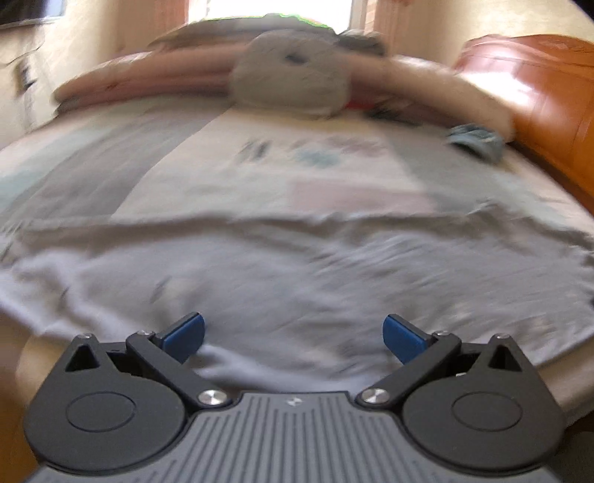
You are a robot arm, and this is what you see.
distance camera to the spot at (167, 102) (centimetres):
71.7
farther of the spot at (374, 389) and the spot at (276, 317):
spot at (276, 317)
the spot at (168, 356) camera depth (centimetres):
7.7
